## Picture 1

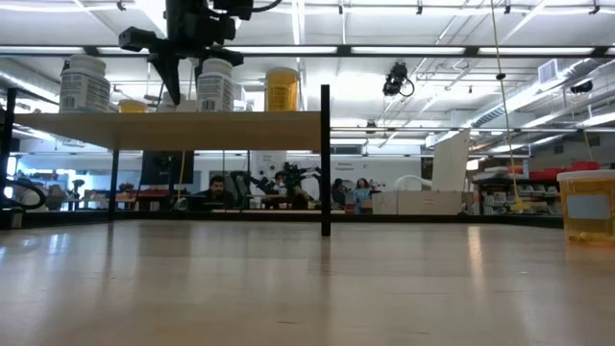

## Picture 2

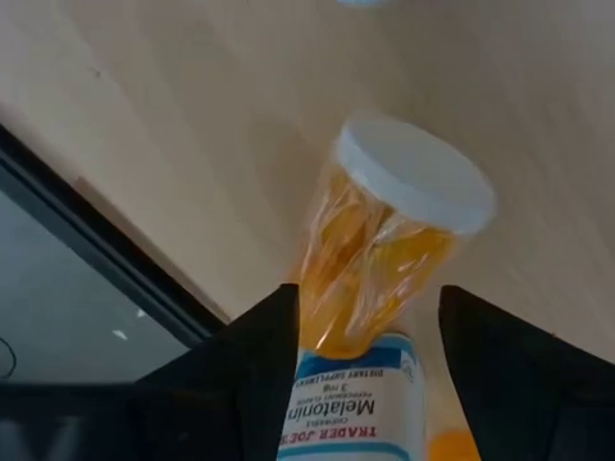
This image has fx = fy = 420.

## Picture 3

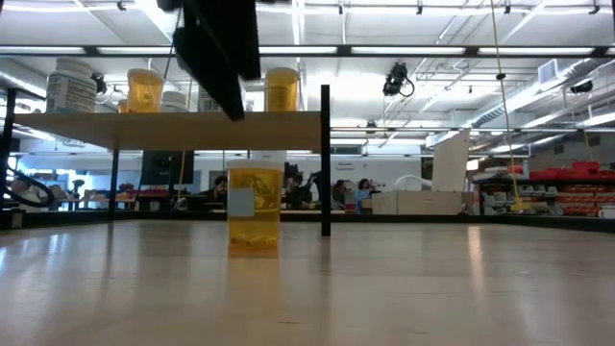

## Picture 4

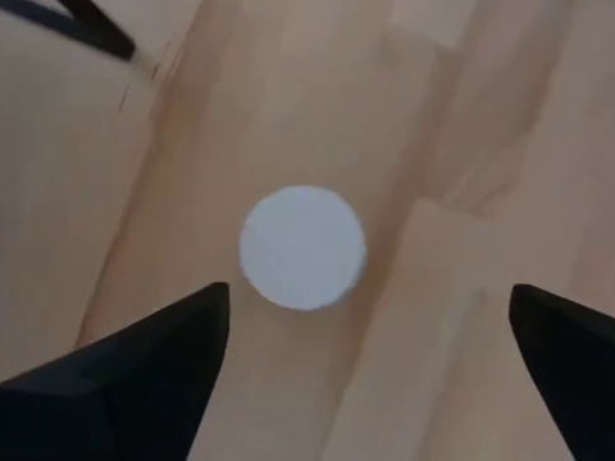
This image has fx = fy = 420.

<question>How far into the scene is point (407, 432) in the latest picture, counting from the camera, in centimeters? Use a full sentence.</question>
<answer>The photo places point (407, 432) in the latest picture at a depth of 21.3 cm.</answer>
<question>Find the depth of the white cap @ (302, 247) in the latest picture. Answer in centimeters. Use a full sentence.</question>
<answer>The depth of the white cap @ (302, 247) in the latest picture is 14.8 cm.</answer>
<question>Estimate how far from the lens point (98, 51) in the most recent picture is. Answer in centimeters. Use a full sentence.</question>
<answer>The camera is separated from point (98, 51) in the most recent picture by 22.2 cm.</answer>
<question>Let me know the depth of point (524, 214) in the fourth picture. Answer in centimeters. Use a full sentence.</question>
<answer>The depth of point (524, 214) in the fourth picture is 21.3 cm.</answer>
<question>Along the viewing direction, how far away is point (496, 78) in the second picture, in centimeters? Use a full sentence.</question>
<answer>The range from the camera to point (496, 78) in the second picture is 11.6 cm.</answer>
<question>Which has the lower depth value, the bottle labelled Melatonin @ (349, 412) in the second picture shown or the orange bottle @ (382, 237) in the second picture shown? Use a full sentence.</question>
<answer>Between the bottle labelled Melatonin @ (349, 412) in the second picture shown and the orange bottle @ (382, 237) in the second picture shown, the lens is nearest to the orange bottle.</answer>
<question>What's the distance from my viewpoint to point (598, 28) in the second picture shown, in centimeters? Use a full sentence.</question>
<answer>The distance between the lens and point (598, 28) in the second picture shown is 10.5 cm.</answer>
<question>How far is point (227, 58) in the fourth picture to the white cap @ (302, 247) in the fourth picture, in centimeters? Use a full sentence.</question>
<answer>The distance from point (227, 58) in the fourth picture to the white cap @ (302, 247) in the fourth picture is 12.6 cm.</answer>
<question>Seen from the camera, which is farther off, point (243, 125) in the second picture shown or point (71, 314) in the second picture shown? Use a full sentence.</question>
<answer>Of point (243, 125) in the second picture shown and point (71, 314) in the second picture shown, the one with the larger depth is point (71, 314) in the second picture shown.</answer>
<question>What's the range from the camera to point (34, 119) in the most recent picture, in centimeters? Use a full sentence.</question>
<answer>As far as I can tell, point (34, 119) in the most recent picture is 22.3 cm from the camera.</answer>
